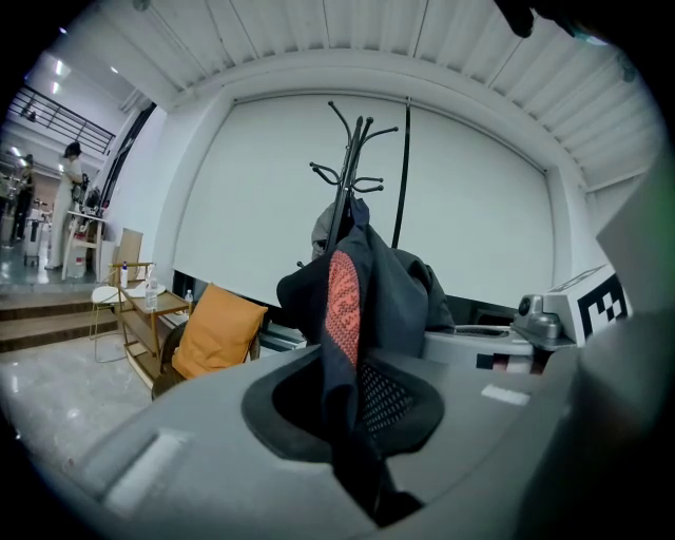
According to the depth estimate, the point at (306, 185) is 96.6 centimeters from the camera.
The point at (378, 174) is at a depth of 92.5 centimeters.
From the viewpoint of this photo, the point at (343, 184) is 53.7 centimeters away.
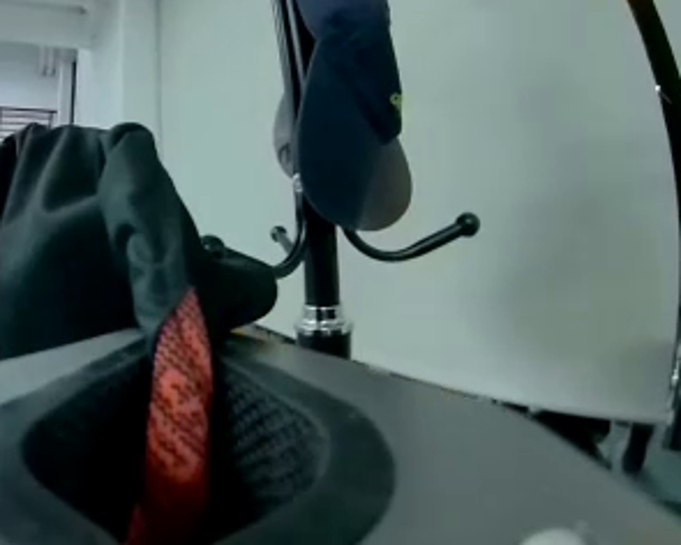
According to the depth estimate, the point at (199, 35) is 111.4 centimeters from the camera.
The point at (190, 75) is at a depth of 121.3 centimeters.
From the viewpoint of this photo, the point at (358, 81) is 23.3 centimeters away.
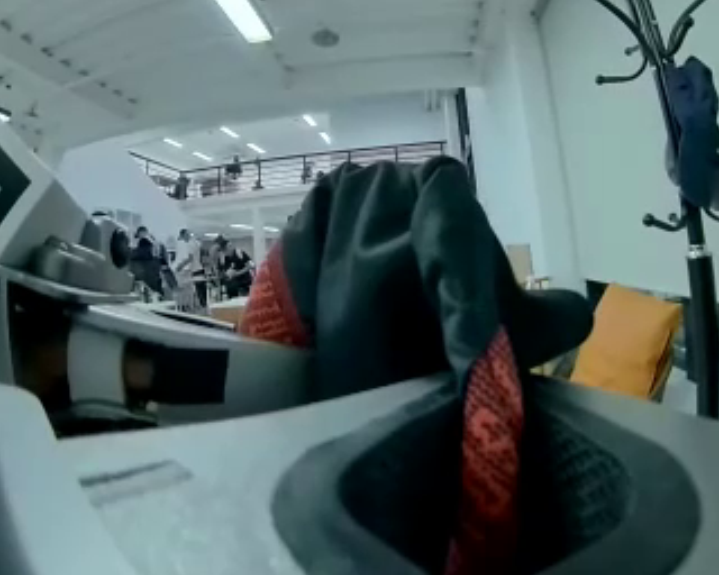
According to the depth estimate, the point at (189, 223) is 619.1 centimeters from the camera.
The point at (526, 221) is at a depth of 210.2 centimeters.
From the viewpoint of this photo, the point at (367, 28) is 240.4 centimeters away.
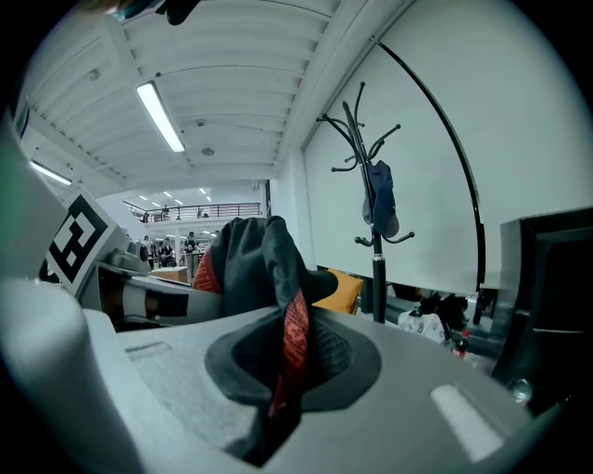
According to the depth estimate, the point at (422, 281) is 58.1 centimeters from the camera.
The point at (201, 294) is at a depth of 9.6 centimeters.
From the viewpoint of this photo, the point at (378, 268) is 46.8 centimeters away.
